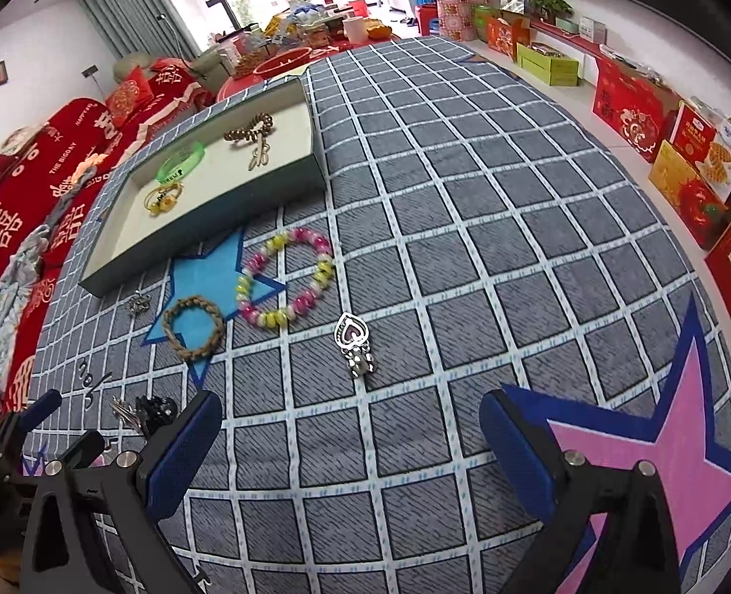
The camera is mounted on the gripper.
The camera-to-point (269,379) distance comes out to 16 cm.
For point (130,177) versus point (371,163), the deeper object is point (130,177).
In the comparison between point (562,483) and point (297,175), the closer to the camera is point (562,483).
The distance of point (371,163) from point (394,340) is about 15 cm.
